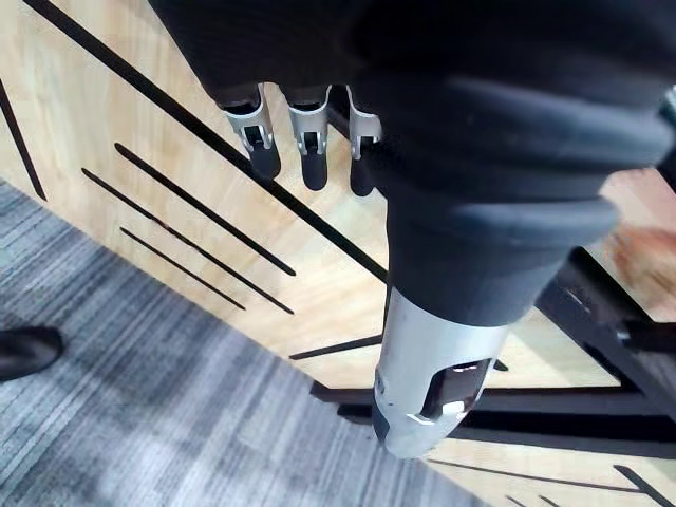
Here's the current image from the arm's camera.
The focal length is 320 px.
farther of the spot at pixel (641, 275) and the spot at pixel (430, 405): the spot at pixel (641, 275)
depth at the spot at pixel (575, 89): 4.5 centimeters
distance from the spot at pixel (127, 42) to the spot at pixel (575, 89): 22.1 centimeters
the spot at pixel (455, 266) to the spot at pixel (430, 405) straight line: 4.1 centimeters
